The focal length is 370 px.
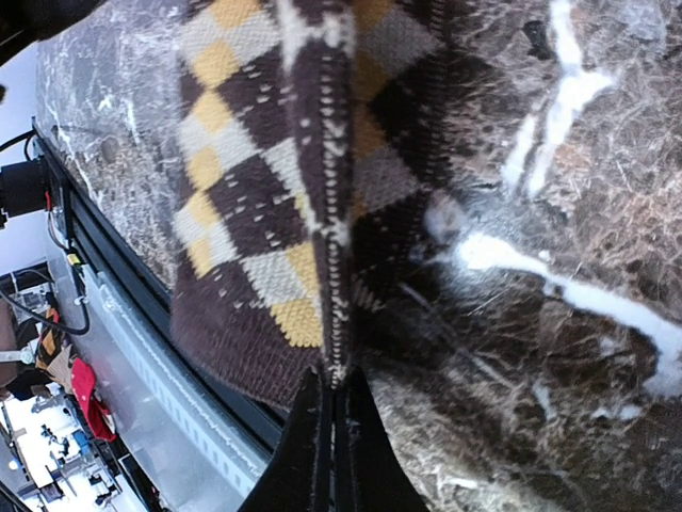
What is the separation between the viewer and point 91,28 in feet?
0.79

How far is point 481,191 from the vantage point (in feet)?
0.26

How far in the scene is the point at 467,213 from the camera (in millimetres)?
83

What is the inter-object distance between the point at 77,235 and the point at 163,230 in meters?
0.26

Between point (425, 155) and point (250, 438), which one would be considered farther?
point (250, 438)

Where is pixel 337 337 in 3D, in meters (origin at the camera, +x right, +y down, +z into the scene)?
(0.001, 0.019, 0.084)

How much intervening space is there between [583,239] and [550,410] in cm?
4.4

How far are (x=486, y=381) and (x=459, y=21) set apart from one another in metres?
0.09

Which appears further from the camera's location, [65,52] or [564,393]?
[65,52]

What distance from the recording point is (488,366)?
0.282 ft

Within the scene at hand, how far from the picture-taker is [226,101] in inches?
3.86

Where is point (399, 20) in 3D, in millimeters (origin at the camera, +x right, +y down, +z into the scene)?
(16, -56, 74)

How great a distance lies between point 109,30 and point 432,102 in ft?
0.90

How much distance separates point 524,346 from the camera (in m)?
0.08

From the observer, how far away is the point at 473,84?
0.07 meters

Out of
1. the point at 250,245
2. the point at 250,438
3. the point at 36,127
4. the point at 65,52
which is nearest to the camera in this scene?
the point at 250,245

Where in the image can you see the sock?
(279, 214)

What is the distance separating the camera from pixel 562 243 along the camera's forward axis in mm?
70
